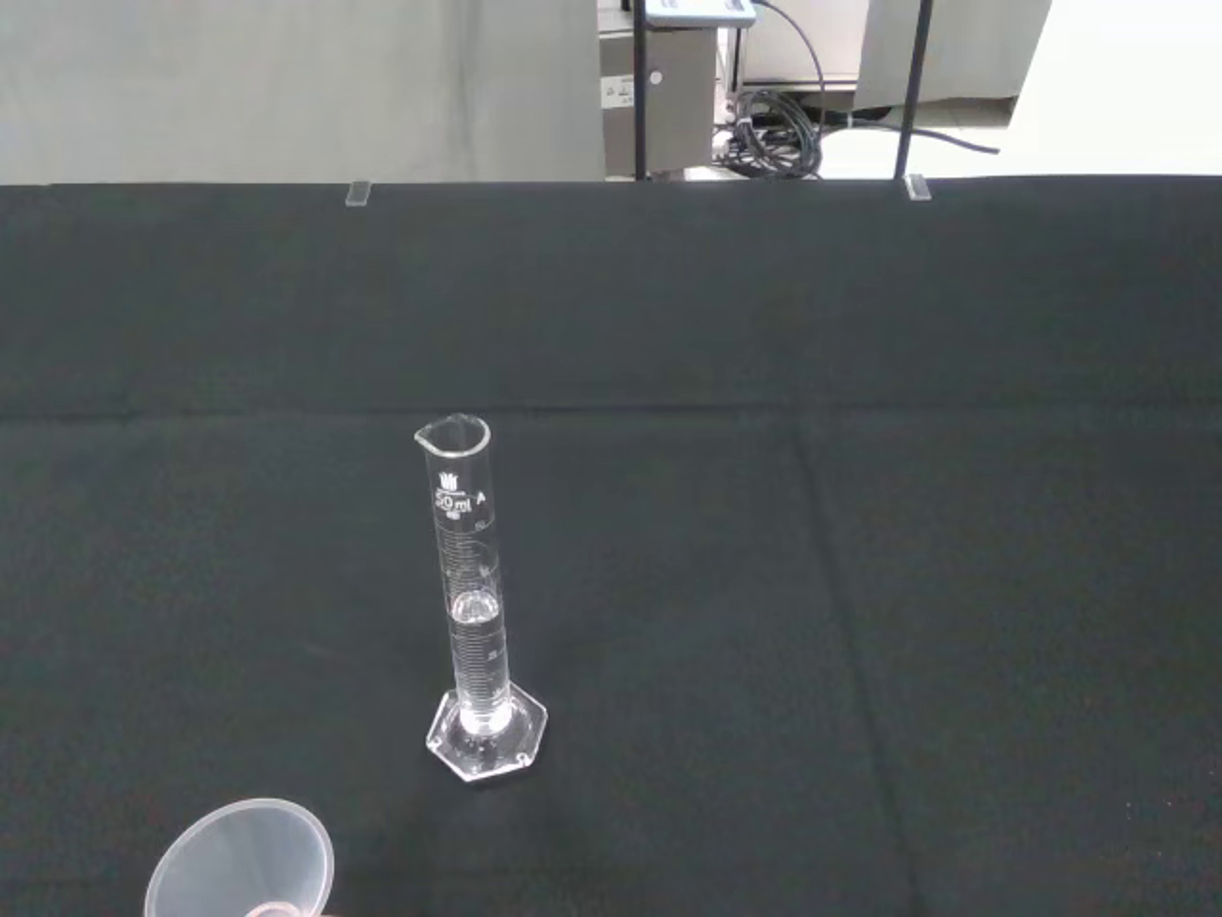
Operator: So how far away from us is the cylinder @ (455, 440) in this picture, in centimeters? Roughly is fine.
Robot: 47
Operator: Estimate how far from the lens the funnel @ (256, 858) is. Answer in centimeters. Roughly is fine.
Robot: 42
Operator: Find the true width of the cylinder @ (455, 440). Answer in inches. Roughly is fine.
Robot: 1
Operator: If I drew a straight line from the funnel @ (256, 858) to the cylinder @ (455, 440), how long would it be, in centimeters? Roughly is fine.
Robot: 17
